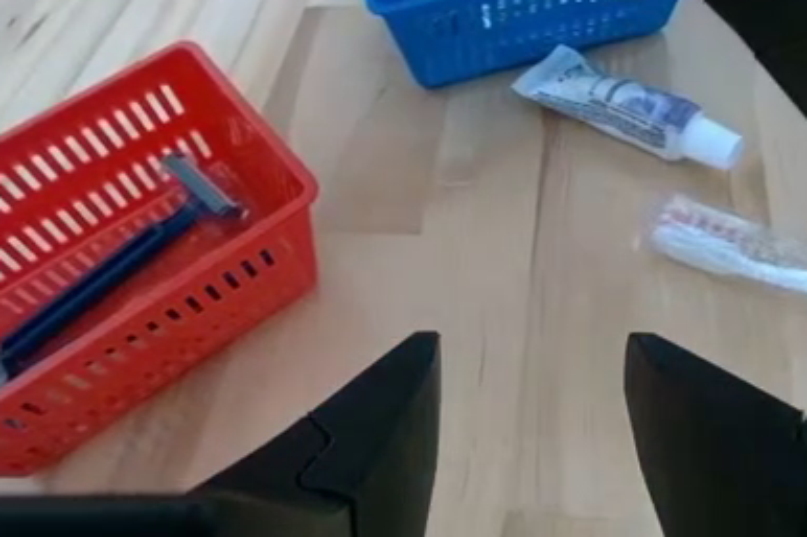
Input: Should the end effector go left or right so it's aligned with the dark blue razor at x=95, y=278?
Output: left
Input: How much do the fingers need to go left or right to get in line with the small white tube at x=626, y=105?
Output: right 5.1 cm
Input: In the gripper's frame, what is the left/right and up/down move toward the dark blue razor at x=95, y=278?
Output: left 16.3 cm, down 4.7 cm
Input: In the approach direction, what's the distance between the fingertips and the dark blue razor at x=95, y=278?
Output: approx. 15.2 cm
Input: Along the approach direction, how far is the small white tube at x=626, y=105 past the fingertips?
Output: approx. 18.7 cm
